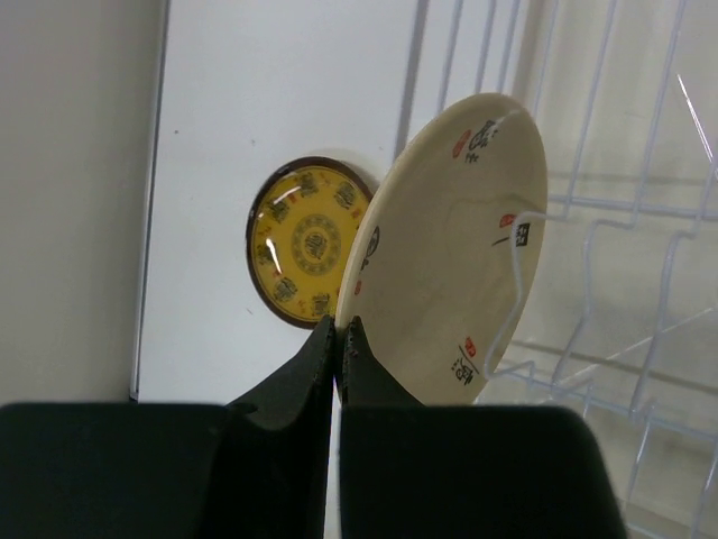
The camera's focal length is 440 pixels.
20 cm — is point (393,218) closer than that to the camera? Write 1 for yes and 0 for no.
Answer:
1
